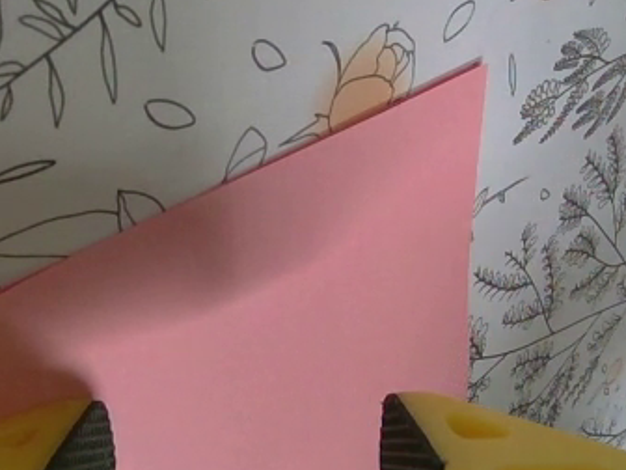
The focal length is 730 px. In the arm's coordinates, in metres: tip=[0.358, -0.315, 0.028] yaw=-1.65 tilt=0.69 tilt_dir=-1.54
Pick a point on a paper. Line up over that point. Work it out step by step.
Paper: pixel (259, 310)
Spot straight below the gripper: (191, 382)
Error right in the picture ≈ 0.013 m
Error up in the picture ≈ 0.006 m
Picture right, in the arm's axes = (cos(yaw), sin(yaw)) = (cos(-1.65), sin(-1.65)) = (-0.079, -0.997)
Picture up, in the arm's axes = (-sin(yaw), cos(yaw)) = (0.997, -0.079)
Move = error right × picture right + error up × picture up = 0.013 × (-0.079, -0.997) + 0.006 × (0.997, -0.079) = (0.005, -0.013) m
Target = tip + move = (0.358, -0.315) + (0.005, -0.013) = (0.363, -0.328) m
Distance to move = √(0.005² + (-0.013)²) = 0.014 m
Already lined up (within 0.02 m)? 0.014 < 0.02, so yes
